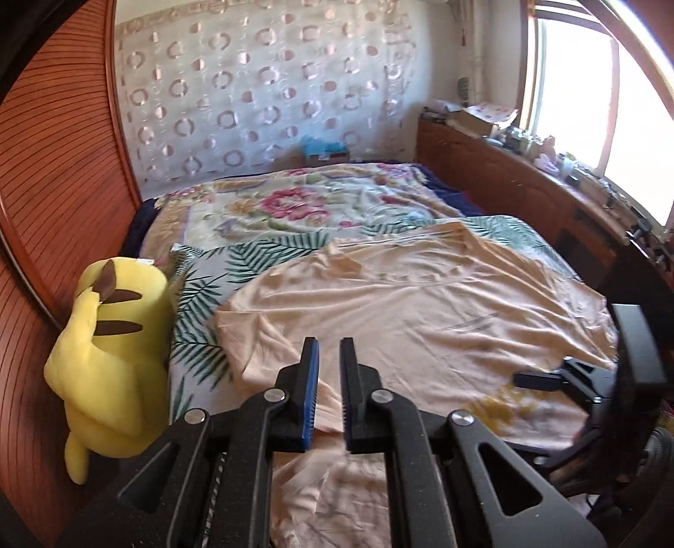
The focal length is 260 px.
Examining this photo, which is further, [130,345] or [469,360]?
[130,345]

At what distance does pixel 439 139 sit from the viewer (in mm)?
1685

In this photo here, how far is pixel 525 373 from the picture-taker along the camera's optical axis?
20.5 centimetres

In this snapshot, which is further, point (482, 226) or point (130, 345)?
point (482, 226)

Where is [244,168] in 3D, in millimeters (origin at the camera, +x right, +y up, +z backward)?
(-638, 859, -1731)

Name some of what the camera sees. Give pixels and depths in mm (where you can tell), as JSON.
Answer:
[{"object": "yellow plush toy", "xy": [114, 337], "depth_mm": 308}, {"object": "wooden sideboard", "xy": [527, 186], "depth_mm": 1110}, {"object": "red-brown slatted wardrobe", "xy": [51, 211]}]

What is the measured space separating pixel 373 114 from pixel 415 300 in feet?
6.350

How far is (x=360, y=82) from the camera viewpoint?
1.489 metres

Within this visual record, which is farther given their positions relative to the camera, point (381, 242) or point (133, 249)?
point (133, 249)

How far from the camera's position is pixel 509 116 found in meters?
1.239

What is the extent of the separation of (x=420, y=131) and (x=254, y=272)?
2.166m

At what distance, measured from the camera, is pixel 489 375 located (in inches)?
8.84

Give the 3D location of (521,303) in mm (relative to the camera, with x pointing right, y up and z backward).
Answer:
(266, -27, -291)

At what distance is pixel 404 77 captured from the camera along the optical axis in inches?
59.26

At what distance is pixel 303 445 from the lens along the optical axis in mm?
63

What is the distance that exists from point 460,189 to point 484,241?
1583mm

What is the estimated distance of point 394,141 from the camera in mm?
1881

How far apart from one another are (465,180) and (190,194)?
1720mm
